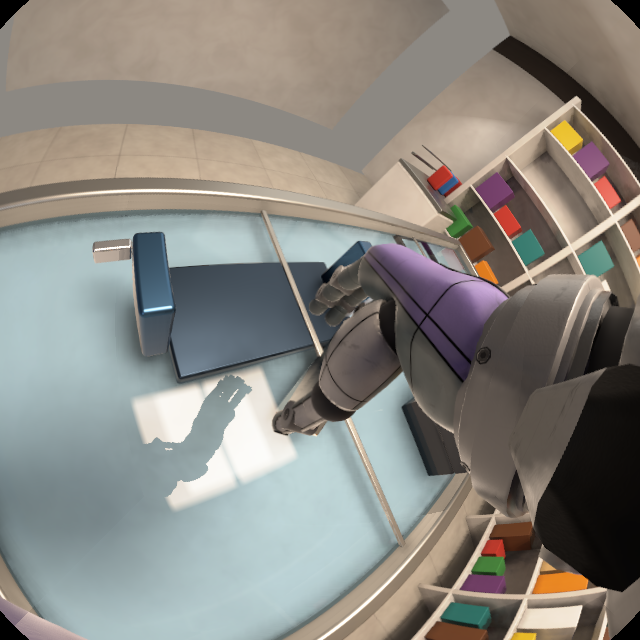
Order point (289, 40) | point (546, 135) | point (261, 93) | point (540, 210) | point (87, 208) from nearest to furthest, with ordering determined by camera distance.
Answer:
1. point (87, 208)
2. point (546, 135)
3. point (540, 210)
4. point (289, 40)
5. point (261, 93)

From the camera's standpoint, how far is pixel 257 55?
1923 mm

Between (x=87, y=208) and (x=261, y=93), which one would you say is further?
(x=261, y=93)

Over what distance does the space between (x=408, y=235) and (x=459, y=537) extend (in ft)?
7.561

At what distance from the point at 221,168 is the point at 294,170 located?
79.1 centimetres

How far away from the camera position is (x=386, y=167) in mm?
2925

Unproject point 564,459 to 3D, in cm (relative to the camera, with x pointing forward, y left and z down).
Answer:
(2.0, -3.2, 1.8)

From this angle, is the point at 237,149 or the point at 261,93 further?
the point at 261,93

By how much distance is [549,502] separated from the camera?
1.3cm

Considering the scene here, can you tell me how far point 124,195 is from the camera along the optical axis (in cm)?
25.9

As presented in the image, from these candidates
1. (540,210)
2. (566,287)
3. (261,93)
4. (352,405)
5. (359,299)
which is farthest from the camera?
(261,93)

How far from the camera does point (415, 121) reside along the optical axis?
244.7 centimetres

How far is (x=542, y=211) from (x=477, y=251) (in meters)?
0.757

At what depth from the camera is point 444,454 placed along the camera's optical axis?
1.252ft

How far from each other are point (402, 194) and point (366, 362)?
2.134 meters

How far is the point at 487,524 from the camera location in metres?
1.347

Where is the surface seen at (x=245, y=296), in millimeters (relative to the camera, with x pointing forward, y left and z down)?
(328, 97, -31)

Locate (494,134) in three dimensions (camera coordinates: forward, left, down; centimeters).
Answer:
(182.3, -185.0, -196.7)

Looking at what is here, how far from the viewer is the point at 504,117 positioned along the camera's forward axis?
5.457 ft

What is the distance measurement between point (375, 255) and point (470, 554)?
9.110ft

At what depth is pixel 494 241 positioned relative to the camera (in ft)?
6.664

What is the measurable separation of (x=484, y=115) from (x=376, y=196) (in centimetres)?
177.9

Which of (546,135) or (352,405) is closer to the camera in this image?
(352,405)
